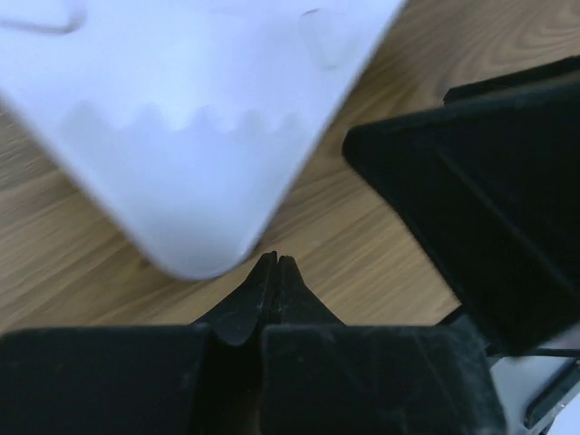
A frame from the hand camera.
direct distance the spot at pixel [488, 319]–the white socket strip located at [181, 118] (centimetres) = 9.0
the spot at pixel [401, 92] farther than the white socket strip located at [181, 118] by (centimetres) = 8.7
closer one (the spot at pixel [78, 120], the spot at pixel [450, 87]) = spot at pixel [78, 120]
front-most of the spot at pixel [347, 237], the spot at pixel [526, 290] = spot at pixel [526, 290]
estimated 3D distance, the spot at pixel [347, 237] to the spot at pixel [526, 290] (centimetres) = 11.0
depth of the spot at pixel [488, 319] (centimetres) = 9.0
